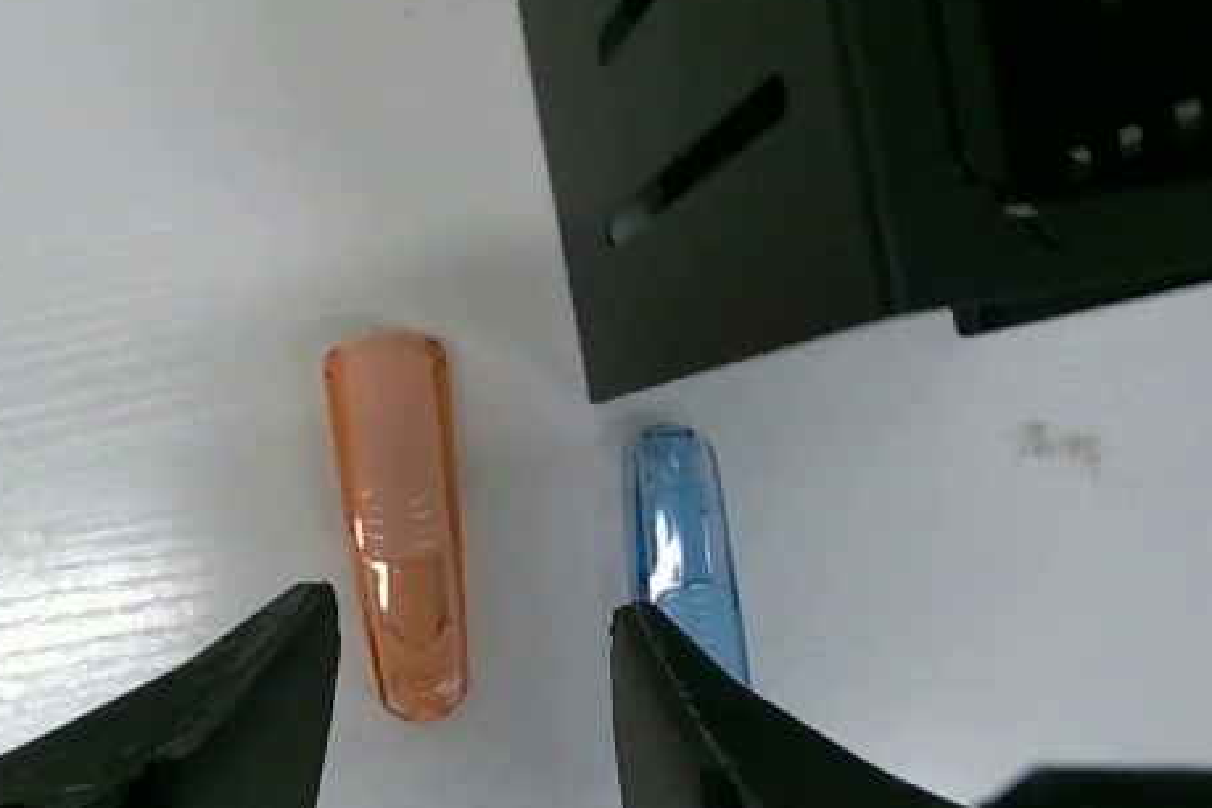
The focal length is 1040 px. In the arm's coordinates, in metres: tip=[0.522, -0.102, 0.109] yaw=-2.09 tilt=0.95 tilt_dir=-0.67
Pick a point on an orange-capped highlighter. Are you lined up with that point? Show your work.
Orange-capped highlighter: pixel (389, 381)
Going straight down, the gripper lands at: (407, 591)
Error right in the picture ~ -0.004 m
Error up in the picture ~ 0.046 m
Picture right, in the arm's axes = (cos(yaw), sin(yaw)) = (cos(-2.09), sin(-2.09)) = (-0.496, -0.868)
Picture up, in the arm's axes = (-sin(yaw), cos(yaw)) = (0.868, -0.496)
Move = error right * picture right + error up * picture up = -0.004 * (-0.496, -0.868) + 0.046 * (0.868, -0.496) = (0.042, -0.019) m
New position = tip + move = (0.522, -0.102) + (0.042, -0.019) = (0.564, -0.121) m
Distance to move = sqrt(0.042**2 + (-0.019)**2) = 0.046 m
Lined up (within 0.02 m)? 0.046 >= 0.02, so no
